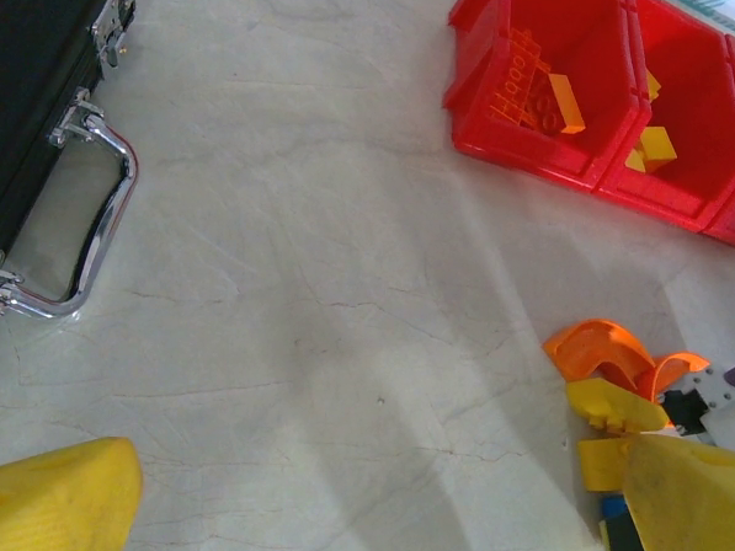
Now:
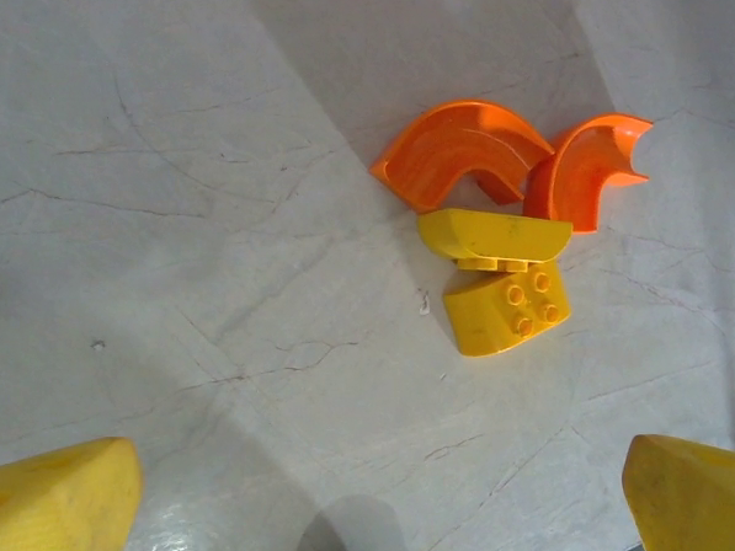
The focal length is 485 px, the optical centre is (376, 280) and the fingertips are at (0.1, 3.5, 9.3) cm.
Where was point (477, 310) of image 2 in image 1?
[602, 455]
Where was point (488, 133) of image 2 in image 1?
[615, 343]
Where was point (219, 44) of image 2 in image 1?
[476, 255]
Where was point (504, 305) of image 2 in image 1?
[620, 456]
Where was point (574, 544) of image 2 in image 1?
out of view
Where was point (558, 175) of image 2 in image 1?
[657, 381]
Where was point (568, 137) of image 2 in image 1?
[663, 359]
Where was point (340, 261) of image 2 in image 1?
[519, 396]
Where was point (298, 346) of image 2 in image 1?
[487, 443]
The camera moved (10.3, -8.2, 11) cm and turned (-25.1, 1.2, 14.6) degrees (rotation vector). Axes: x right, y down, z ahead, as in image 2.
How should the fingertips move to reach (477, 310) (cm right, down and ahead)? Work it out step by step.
In image 1: (602, 455)
Lens distortion: small
Corrected for the turn = (602, 455) rotated by (25.1, -1.2, -14.6) degrees = (591, 179)
Parallax in y = 179 - 310 = -131 px
Pixels from centre = 179 - 280 = -101 px
Depth = (focal length * move down - pixels from centre * move ahead) / parallax = (485 * (-8.2) - (-101) * 11) / (-131) = (-3977 - (-1111)) / (-131) = -2866 / (-131) = 21.9 cm
Right of the camera = (x - centre x) * depth / focal length = (477 - 376) * 21.9 / 485 = 4.6 cm
Down from the camera = (y - centre y) * depth / focal length = (310 - 280) * 21.9 / 485 = 1.4 cm
Offset = (right, down, depth) - fingertips = (4.6, 1.4, 21.9) - (0.1, 3.5, 9.3) = (4.5, -2.1, 12.6) cm
Between the fingers? no
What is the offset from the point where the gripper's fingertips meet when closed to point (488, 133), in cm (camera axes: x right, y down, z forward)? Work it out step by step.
In image 1: (615, 343)
Lens distortion: small
Corrected for the turn = (615, 343) rotated by (25.1, -1.2, -14.6) degrees = (599, 61)
Parallax in x = 599 - 488 = 111 px
Pixels from centre = 599 - 376 = 223 px
Depth = (focal length * move right - pixels from centre * move ahead) / parallax = (485 * 10.3 - 223 * 11) / 111 = (4995.5 - 2453) / 111 = 2542.5 / 111 = 22.9 cm
Right of the camera = (x - centre x) * depth / focal length = (488 - 376) * 22.9 / 485 = 5.3 cm
Down from the camera = (y - centre y) * depth / focal length = (133 - 280) * 22.9 / 485 = -6.9 cm
Offset = (right, down, depth) - fingertips = (5.3, -6.9, 22.9) - (0.1, 3.5, 9.3) = (5.2, -10.4, 13.6) cm
Between the fingers? no
